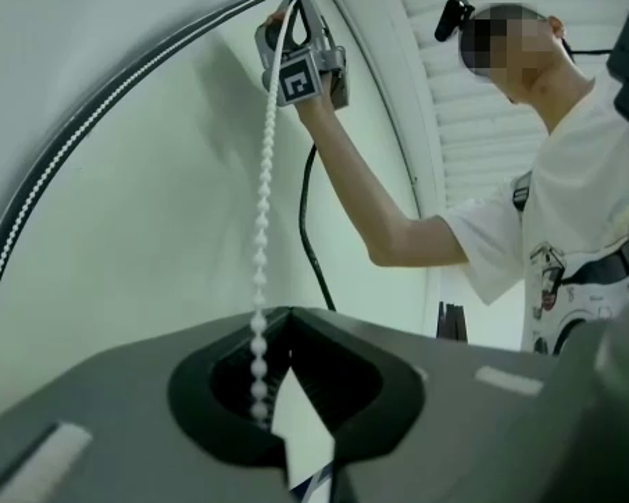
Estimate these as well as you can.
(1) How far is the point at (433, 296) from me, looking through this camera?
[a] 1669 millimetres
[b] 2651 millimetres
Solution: b
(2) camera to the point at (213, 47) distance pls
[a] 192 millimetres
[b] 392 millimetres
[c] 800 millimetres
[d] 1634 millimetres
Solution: a
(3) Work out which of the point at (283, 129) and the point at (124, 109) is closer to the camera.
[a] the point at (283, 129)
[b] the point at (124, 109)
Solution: b
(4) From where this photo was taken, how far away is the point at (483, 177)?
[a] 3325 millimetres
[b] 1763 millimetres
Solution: b
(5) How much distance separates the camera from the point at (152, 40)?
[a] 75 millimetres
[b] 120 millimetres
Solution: b
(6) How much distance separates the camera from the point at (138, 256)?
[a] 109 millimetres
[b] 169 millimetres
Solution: b
